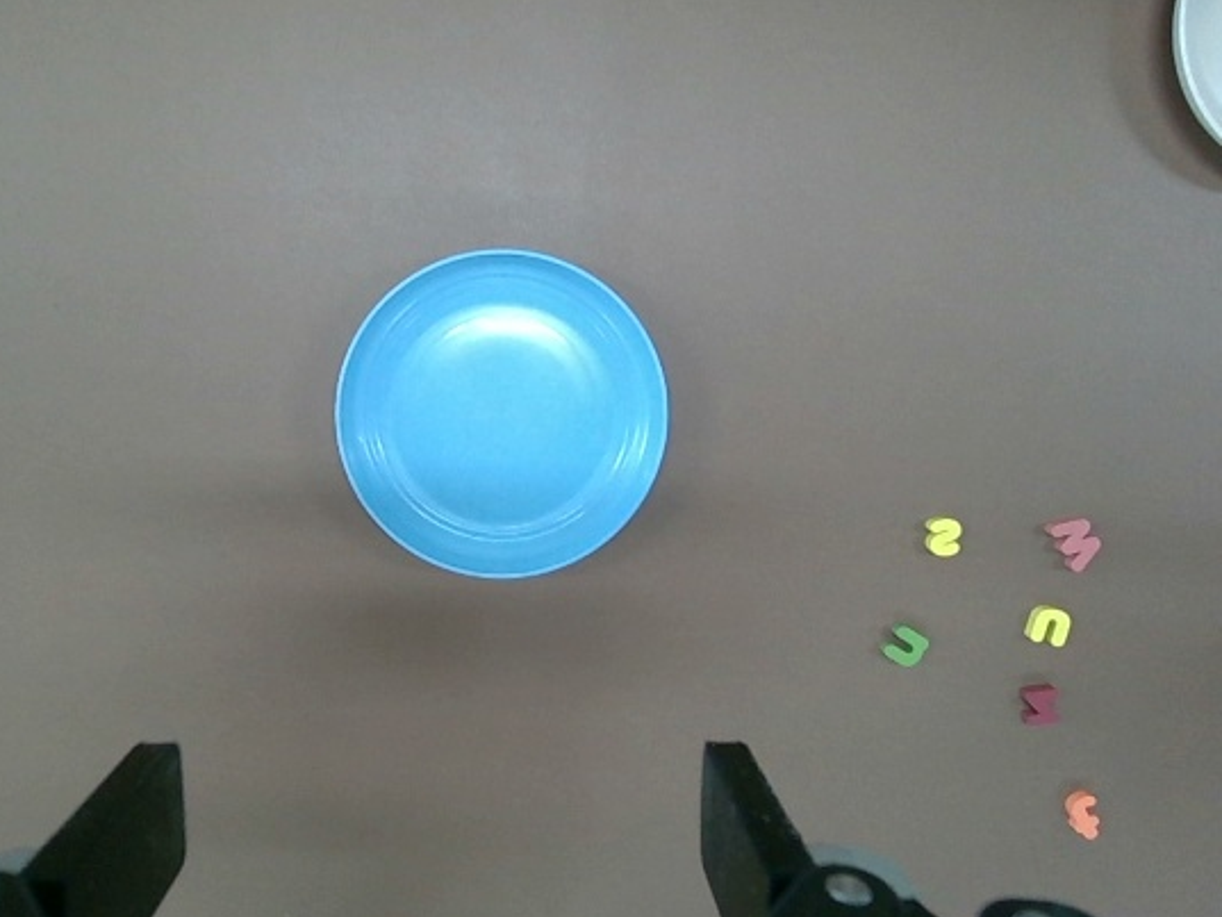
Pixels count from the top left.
For a 48 cm opening, is the blue plate narrow enough? True or false?
true

